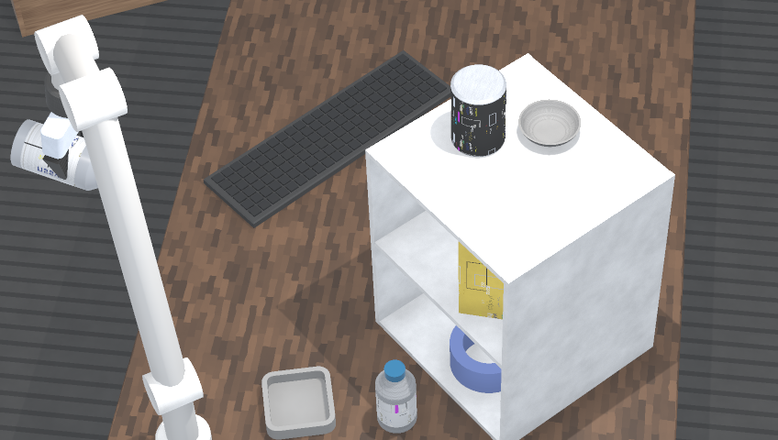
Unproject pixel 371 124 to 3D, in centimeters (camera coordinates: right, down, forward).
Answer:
(-3.0, -15.8, 306.8)

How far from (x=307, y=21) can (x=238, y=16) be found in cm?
12.3

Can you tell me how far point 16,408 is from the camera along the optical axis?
11.458ft

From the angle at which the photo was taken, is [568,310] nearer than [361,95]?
Yes

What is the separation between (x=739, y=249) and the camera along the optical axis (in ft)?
12.09

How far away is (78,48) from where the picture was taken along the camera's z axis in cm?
235.9

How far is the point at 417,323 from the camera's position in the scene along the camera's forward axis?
2.81 meters

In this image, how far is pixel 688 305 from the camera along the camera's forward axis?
3.60 meters

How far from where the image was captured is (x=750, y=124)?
12.809 ft

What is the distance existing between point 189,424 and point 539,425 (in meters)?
0.50

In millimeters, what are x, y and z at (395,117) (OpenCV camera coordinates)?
(11, -169, 3075)

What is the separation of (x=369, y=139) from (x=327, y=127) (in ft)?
0.25

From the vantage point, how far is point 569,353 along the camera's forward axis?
261.0cm

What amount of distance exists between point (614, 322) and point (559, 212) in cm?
26.6

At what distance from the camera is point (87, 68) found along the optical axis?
2.30 meters

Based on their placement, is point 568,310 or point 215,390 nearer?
point 568,310

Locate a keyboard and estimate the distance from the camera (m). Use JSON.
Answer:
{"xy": [327, 138], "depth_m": 3.049}

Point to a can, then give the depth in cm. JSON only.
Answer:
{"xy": [478, 110], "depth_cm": 244.1}

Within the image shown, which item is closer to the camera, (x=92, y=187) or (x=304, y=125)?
(x=92, y=187)
